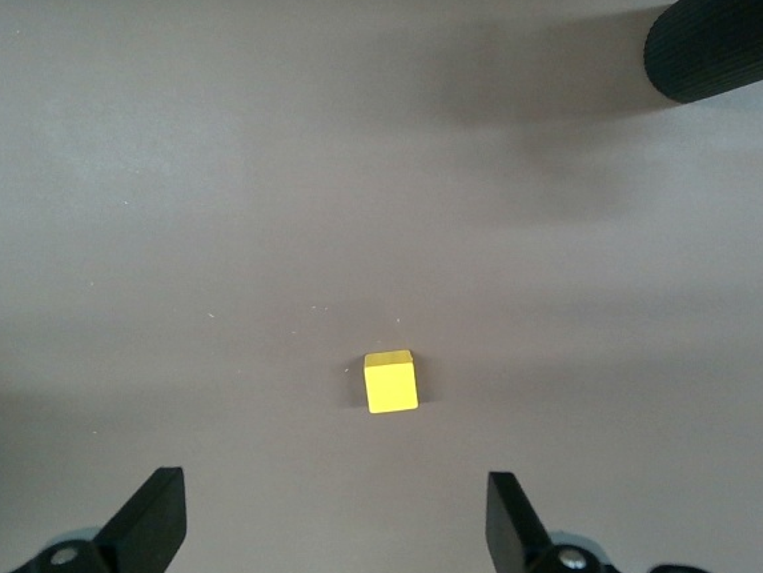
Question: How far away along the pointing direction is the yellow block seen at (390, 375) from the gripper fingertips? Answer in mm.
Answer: 345 millimetres

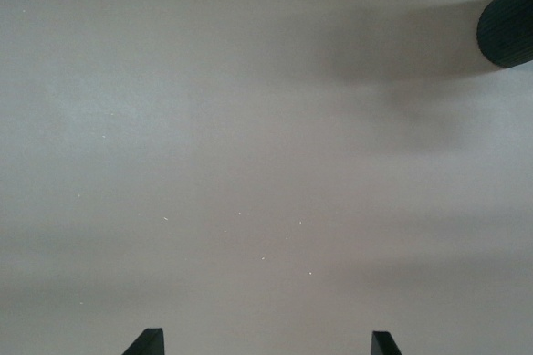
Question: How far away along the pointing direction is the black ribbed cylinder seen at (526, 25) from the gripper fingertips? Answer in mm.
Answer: 248 millimetres

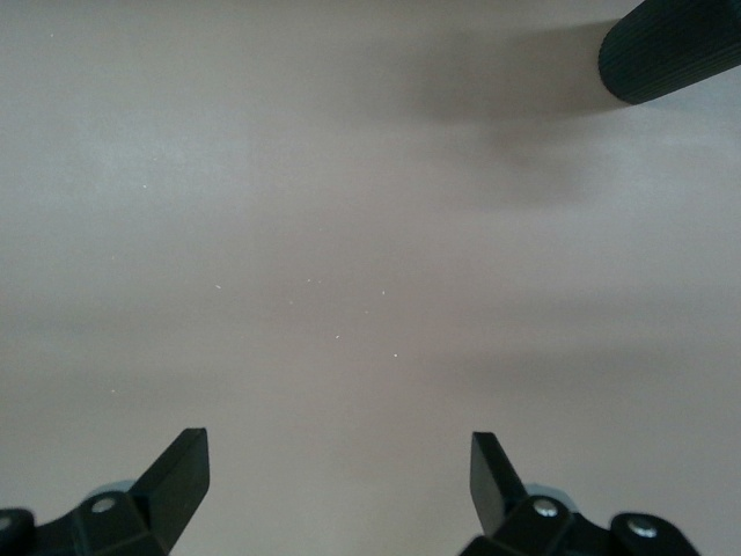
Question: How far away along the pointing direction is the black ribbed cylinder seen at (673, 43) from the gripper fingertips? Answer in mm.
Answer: 243 millimetres

